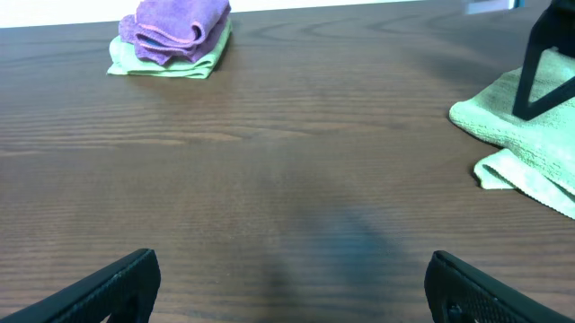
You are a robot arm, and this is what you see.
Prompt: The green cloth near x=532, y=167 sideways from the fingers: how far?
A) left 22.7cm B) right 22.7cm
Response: B

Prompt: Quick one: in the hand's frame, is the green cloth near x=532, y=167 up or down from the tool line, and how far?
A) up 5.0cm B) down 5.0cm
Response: B

